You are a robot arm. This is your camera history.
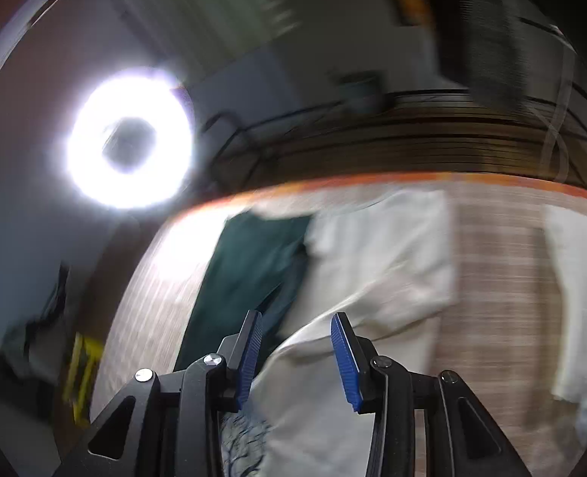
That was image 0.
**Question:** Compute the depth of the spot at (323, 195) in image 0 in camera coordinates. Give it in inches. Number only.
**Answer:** 12.7

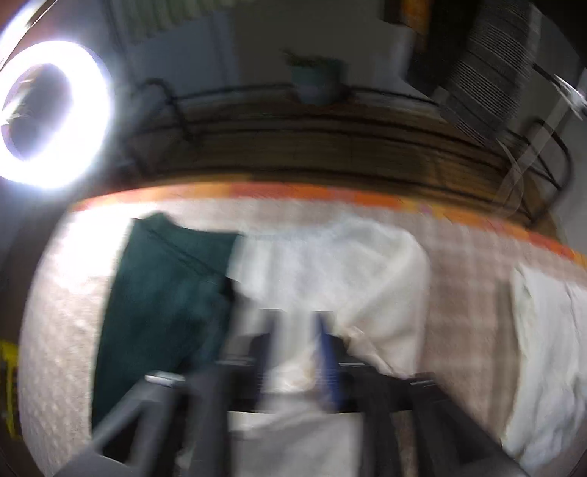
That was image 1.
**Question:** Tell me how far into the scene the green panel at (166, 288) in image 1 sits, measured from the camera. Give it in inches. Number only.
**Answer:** 7.9

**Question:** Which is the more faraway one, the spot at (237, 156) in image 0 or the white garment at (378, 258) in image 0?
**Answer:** spot at (237, 156) in image 0

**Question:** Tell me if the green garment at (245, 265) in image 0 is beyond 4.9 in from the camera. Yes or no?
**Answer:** yes

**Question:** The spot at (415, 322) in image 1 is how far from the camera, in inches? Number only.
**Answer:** 6.4

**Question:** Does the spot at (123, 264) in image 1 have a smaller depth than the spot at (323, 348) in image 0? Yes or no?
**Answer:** no

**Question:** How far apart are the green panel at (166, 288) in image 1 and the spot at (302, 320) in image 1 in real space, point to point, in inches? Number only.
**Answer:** 5.3

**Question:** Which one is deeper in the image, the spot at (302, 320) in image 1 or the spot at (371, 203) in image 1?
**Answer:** spot at (371, 203) in image 1

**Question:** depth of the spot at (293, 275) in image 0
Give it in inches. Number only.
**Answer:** 10.1

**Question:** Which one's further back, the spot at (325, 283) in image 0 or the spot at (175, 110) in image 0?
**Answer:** spot at (175, 110) in image 0

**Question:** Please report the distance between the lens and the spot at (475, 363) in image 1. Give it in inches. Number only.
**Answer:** 5.4

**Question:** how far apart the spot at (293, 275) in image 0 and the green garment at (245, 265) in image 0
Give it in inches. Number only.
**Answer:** 3.0

